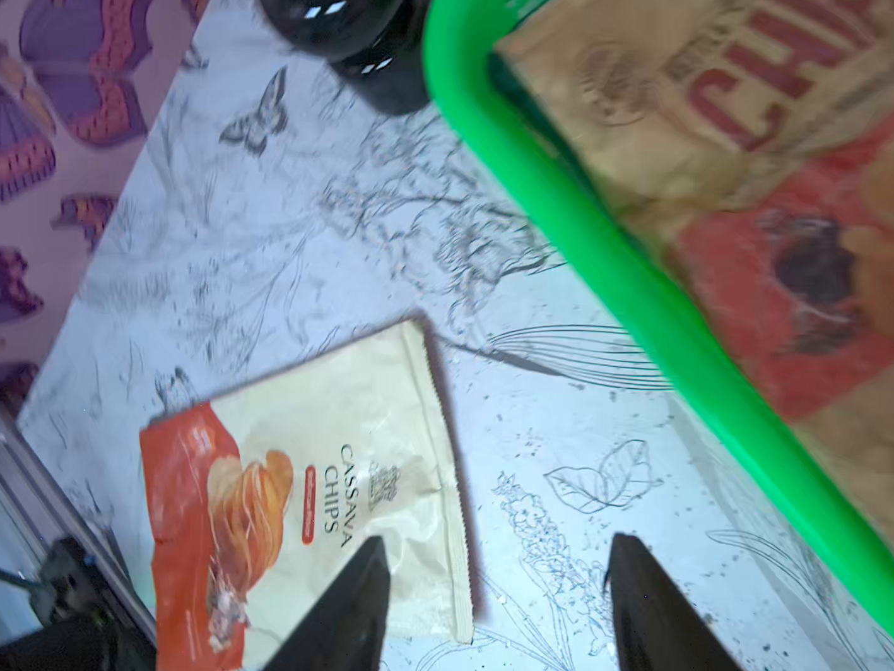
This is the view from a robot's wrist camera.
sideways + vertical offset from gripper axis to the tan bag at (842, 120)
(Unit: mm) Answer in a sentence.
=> To center the tan bag at (842, 120) on the tool axis, the gripper moves 144 mm right and 78 mm up.
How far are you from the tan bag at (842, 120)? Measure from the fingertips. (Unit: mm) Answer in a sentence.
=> From the fingertips, the distance to the tan bag at (842, 120) comes to 212 mm.
